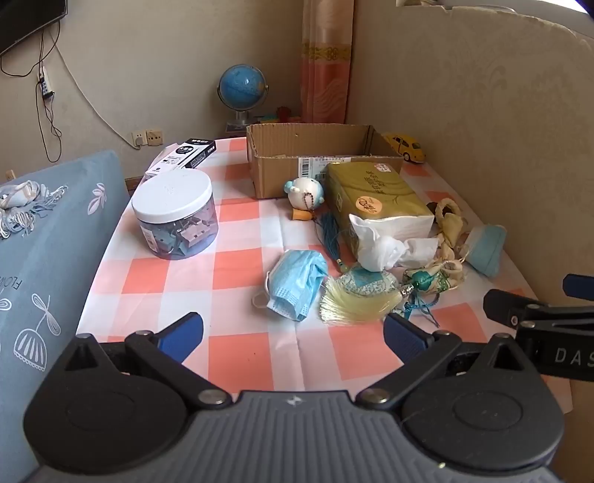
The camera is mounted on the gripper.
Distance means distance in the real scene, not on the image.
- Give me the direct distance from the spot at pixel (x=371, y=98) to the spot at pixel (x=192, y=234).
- roughly 721mm
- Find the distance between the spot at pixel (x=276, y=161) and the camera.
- roughly 354mm
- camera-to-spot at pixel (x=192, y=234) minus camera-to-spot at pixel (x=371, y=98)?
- roughly -439mm
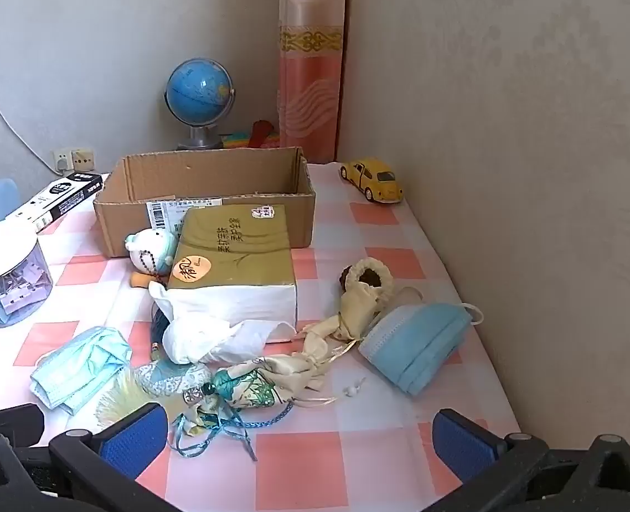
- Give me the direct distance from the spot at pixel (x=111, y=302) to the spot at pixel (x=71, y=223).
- roughly 207mm
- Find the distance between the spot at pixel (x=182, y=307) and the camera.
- roughly 290mm
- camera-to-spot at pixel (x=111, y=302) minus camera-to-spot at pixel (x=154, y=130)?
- roughly -992mm
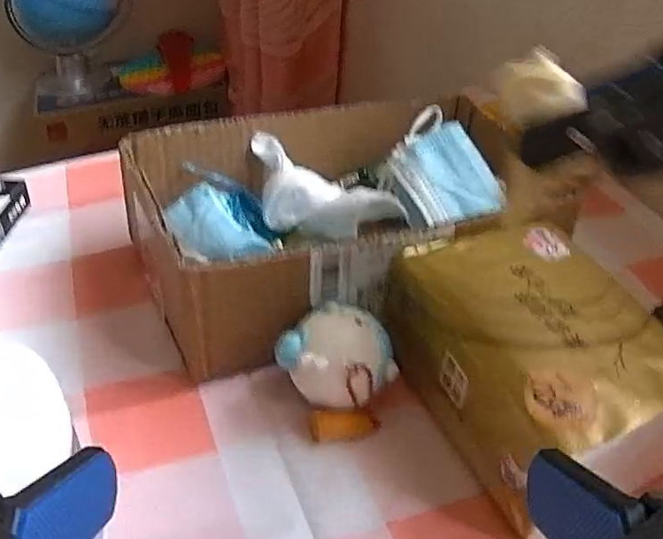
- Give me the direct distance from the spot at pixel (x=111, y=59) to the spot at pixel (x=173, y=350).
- roughly 1039mm
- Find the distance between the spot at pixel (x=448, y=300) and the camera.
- roughly 279mm
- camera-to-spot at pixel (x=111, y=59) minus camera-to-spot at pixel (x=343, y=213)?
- roughly 837mm
